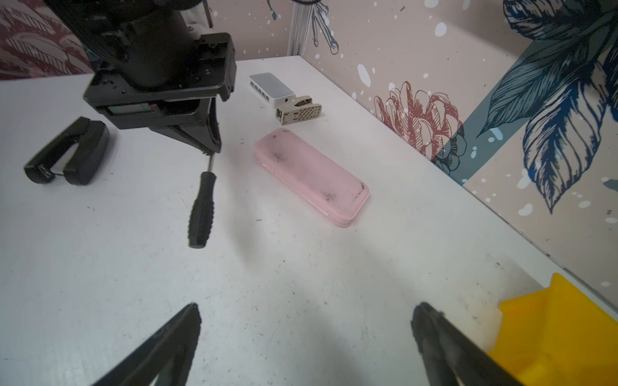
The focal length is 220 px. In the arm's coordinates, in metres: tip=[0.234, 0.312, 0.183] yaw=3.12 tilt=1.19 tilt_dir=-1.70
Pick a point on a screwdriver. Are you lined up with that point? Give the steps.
Screwdriver: pixel (200, 211)
Going straight down, the gripper lands at: (263, 357)
Gap right in the picture: about -0.080 m
Gap up in the picture: about 0.097 m
Picture right, in the arm's axes = (cos(yaw), sin(yaw)) = (cos(3.12), sin(3.12)) = (-1.000, 0.022)
Picture up, in the arm's axes = (-sin(yaw), cos(yaw)) = (-0.022, -1.000)
Move = gap right * picture right + gap up * picture up = -0.080 * (-1.000, 0.022) + 0.097 * (-0.022, -1.000) = (0.078, -0.099) m
Goal = tip + move = (0.234, 0.312) + (0.078, -0.099) = (0.312, 0.213) m
Length of the move = sqrt(0.078^2 + (-0.099)^2) = 0.126 m
Lined up (within 0.02 m)? 0.126 >= 0.02, so no
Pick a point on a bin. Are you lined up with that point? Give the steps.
Bin: pixel (552, 327)
Going straight down, the gripper lands at: (263, 357)
Gap right in the picture: about 0.294 m
Gap up in the picture: about 0.019 m
Picture right, in the arm's axes = (cos(yaw), sin(yaw)) = (cos(3.12), sin(3.12)) = (-1.000, 0.022)
Picture up, in the arm's axes = (-sin(yaw), cos(yaw)) = (-0.022, -1.000)
Move = gap right * picture right + gap up * picture up = 0.294 * (-1.000, 0.022) + 0.019 * (-0.022, -1.000) = (-0.294, -0.013) m
Goal = tip + move = (0.234, 0.312) + (-0.294, -0.013) = (-0.060, 0.299) m
Length of the move = sqrt((-0.294)^2 + (-0.013)^2) = 0.294 m
Lined up (within 0.02 m)? 0.294 >= 0.02, so no
